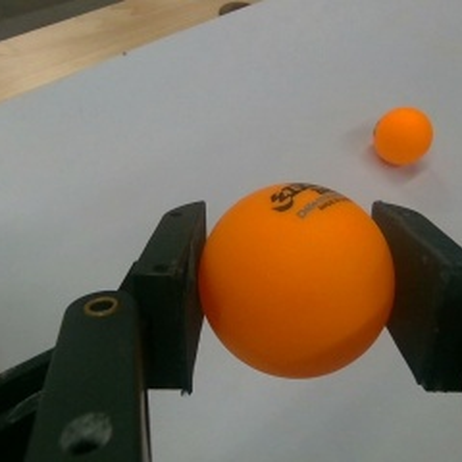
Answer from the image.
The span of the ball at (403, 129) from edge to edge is 3.8 centimetres.
